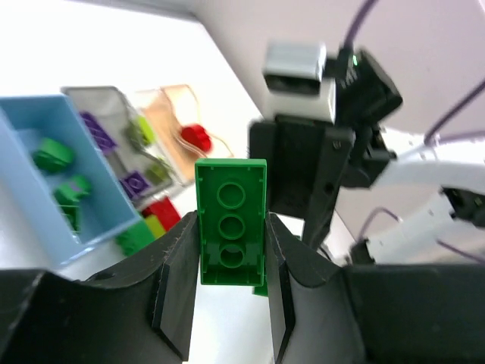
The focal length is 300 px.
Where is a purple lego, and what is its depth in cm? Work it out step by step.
Location: (107, 144)
Edges: (82, 112), (111, 151)
Apparent size = sqrt((111 - 82)^2 + (151 - 112)^2) = 49 px
True size: about 6.4 cm
Distance from the camera = focal length * true size / apparent size = 300 * 6.4 / 49 = 39.2 cm
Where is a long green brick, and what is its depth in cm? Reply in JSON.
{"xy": [231, 185], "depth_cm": 13.0}
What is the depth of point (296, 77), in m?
0.211
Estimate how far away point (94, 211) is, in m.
0.363
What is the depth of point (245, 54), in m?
0.890
